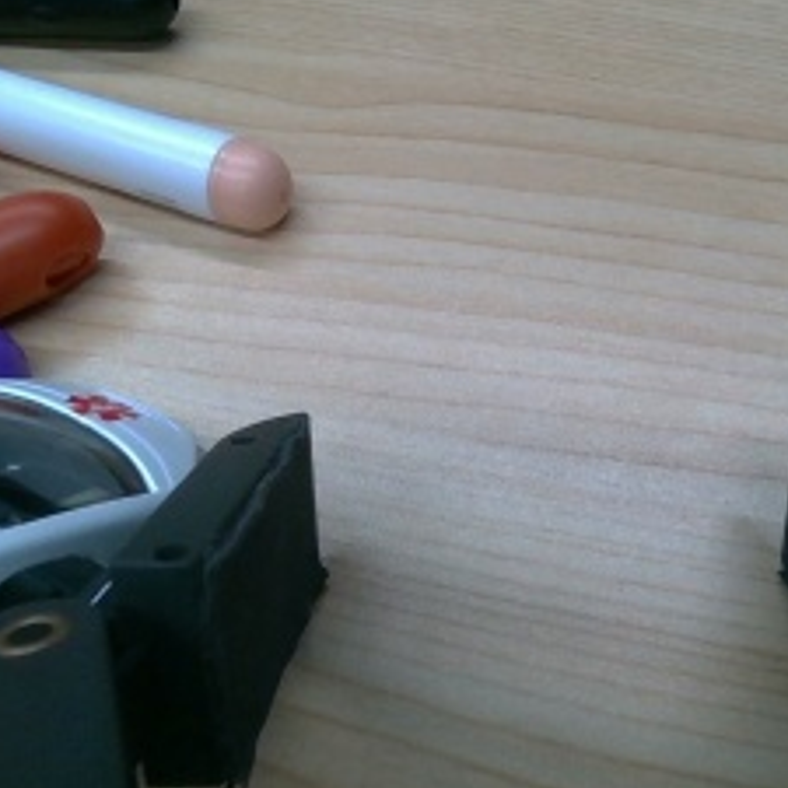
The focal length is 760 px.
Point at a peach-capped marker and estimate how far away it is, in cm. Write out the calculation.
Location: (183, 166)
Edges: (1, 152), (24, 78)
Span in pixels = √((24 − 1)² + (152 − 78)²) = 77 px
Real span ≈ 1.4 cm
Depth = focal length × real span / span in pixels = 760 × 1.4 / 77 = 13.8 cm
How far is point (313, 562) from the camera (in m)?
0.087
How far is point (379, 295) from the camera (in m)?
0.132
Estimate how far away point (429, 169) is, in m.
0.148
